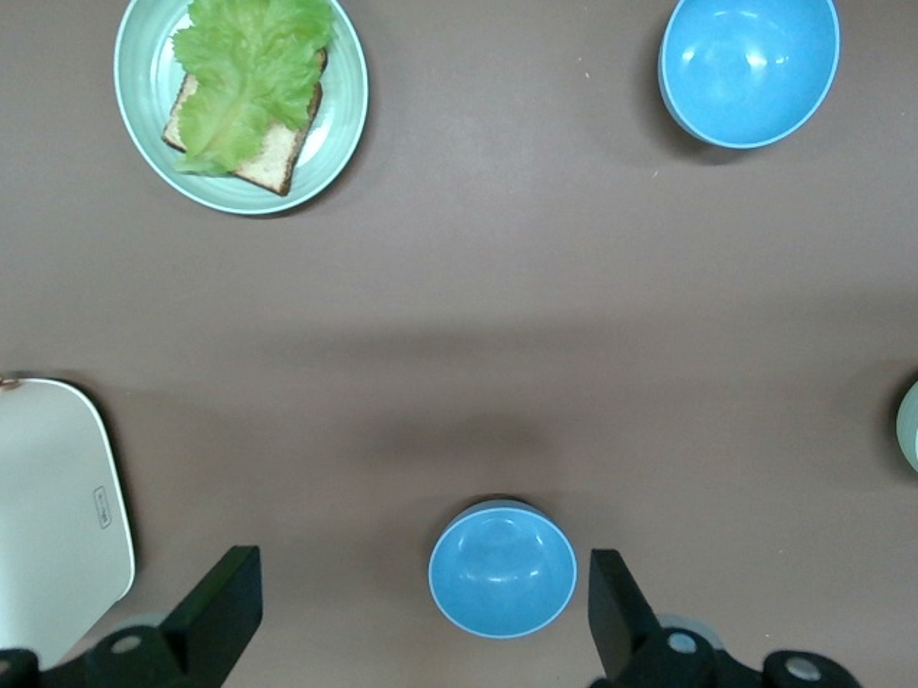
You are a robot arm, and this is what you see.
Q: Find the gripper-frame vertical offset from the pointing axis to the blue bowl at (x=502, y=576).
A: 19.5 centimetres down.
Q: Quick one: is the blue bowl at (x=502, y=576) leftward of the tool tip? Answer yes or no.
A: No.
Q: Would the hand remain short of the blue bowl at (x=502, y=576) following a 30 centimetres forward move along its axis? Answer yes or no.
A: Yes.
